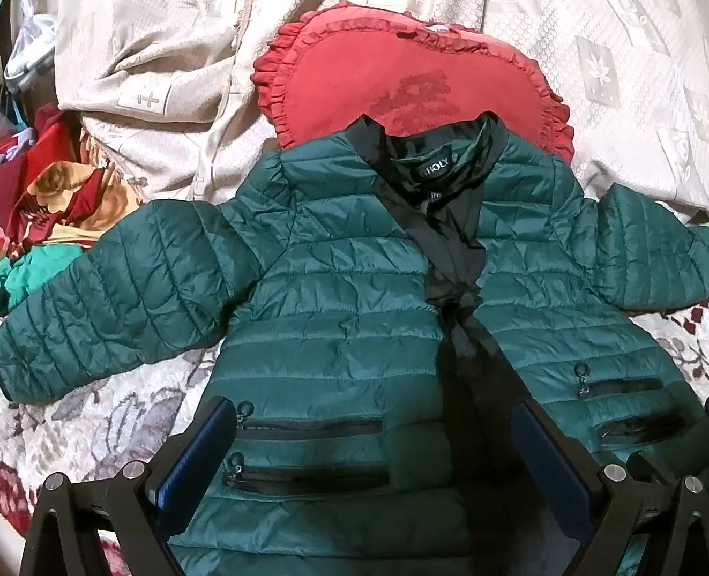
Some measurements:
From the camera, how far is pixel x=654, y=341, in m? 0.243 m
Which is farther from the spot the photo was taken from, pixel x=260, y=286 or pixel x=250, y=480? pixel x=260, y=286
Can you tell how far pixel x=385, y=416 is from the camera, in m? 0.217 m
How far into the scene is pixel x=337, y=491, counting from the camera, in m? 0.172 m
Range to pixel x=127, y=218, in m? 0.294 m
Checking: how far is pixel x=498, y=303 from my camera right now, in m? 0.328 m
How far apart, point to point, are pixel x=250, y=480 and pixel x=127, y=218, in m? 0.292 m
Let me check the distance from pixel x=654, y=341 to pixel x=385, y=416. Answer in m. 0.303 m
